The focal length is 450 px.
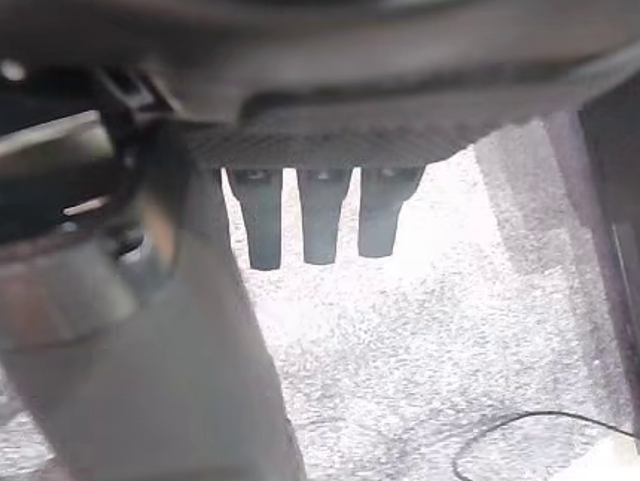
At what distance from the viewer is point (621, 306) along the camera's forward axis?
2.271ft

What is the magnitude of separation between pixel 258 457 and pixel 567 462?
0.706 meters

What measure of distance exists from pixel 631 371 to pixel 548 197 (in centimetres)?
28.2

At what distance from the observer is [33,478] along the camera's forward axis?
43.0 cm

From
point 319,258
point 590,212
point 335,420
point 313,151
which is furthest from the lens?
point 590,212

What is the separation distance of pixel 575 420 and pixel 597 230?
27.8 centimetres

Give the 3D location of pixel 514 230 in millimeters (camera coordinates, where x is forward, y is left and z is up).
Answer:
(662, -270, 12)

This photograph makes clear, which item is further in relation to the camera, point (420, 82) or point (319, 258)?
point (319, 258)

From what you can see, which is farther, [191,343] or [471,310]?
[471,310]

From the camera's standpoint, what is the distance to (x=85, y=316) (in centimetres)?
5.1

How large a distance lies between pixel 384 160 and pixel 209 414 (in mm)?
49

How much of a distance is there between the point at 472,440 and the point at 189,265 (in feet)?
2.056

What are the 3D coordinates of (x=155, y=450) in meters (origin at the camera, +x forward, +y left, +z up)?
(0.062, 0.025, -0.031)

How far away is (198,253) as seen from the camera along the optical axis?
0.060 metres

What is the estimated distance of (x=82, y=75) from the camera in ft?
0.169

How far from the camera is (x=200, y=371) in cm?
6.1

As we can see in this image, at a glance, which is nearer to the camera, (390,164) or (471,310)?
(390,164)

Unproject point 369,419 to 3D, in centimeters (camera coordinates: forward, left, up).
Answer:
(54.9, -6.2, -22.5)

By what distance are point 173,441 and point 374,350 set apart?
0.524 meters

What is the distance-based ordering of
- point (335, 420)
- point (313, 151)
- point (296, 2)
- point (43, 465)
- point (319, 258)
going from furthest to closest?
point (335, 420) > point (43, 465) > point (319, 258) > point (313, 151) > point (296, 2)

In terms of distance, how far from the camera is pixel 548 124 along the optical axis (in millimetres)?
713

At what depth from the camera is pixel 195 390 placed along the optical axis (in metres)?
0.061

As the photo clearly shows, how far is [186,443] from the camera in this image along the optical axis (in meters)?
0.063
